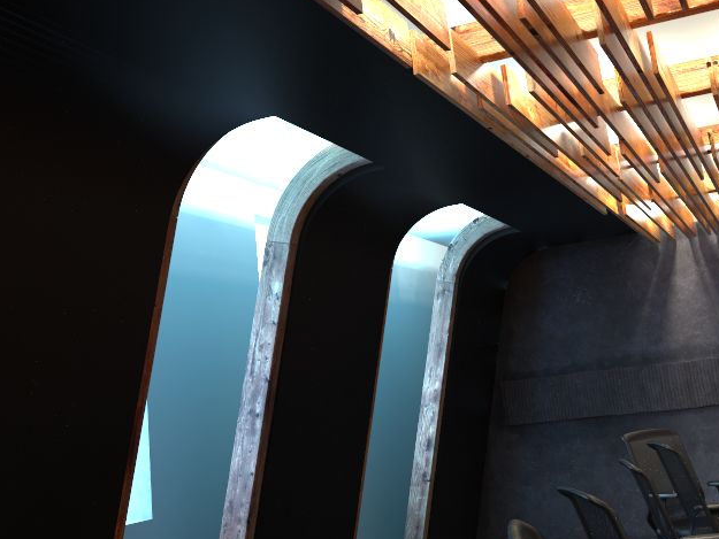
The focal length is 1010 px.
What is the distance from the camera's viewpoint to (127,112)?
446cm

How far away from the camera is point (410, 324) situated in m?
11.6

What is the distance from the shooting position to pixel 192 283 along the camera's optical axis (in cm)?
754

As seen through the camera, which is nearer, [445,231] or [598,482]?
[598,482]

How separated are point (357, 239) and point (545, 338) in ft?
13.5

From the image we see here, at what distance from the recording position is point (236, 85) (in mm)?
4473

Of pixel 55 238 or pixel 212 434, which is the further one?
pixel 212 434

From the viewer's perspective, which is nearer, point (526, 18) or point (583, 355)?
point (526, 18)

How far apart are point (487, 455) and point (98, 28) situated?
26.5ft

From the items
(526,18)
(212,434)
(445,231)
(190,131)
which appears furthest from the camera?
(445,231)

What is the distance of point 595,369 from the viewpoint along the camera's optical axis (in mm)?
10509

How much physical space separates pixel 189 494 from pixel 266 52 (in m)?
3.98

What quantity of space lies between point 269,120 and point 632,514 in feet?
19.1

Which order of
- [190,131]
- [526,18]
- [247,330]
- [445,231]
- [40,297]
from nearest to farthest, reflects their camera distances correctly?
[526,18]
[40,297]
[190,131]
[247,330]
[445,231]

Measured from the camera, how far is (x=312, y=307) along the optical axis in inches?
267

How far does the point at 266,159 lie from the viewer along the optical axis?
25.9ft

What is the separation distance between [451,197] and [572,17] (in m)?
3.28

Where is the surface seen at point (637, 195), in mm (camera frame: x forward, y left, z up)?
(7496, -2074, 550)

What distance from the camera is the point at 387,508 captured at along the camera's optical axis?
10240mm

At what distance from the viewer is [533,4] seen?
3.52 meters

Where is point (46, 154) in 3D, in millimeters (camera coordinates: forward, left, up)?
(4263, 1328, 488)

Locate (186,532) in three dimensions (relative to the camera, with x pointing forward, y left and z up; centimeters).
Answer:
(708, 116, -175)

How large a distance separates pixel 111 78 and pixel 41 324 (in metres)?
1.11
